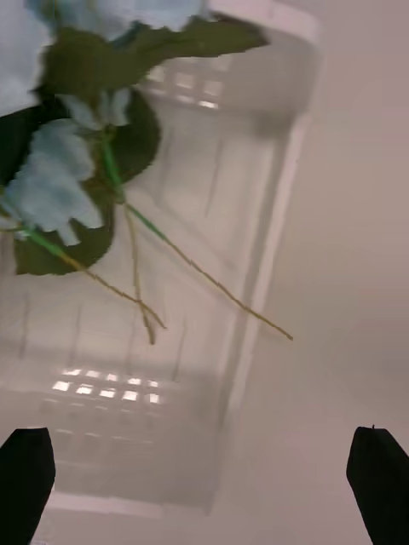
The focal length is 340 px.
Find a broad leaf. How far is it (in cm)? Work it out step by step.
Position in the image: (134, 148)
Endpoints: (121, 176), (150, 108)
Span in the image = sqrt((150 - 121)**2 + (176 - 108)**2) = 74 px
Real span ~ 6.6 cm
Depth = focal length * real span / span in the image = 340 * 6.6 / 74 = 30.3 cm
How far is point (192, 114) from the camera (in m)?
0.312
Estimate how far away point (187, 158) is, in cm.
31.8
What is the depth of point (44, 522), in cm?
37.7
